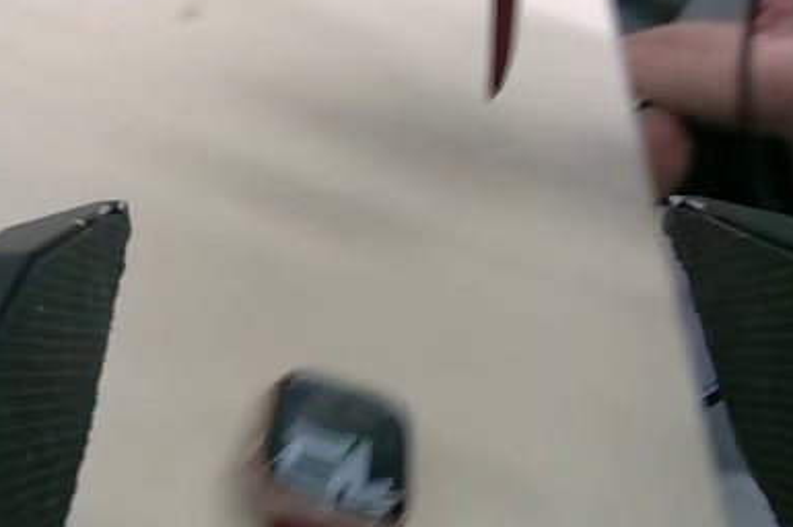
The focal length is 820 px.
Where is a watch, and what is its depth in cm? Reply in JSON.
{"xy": [328, 466], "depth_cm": 18.1}
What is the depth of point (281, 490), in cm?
17.9
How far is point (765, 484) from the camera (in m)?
0.079
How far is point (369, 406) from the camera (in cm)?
19.4
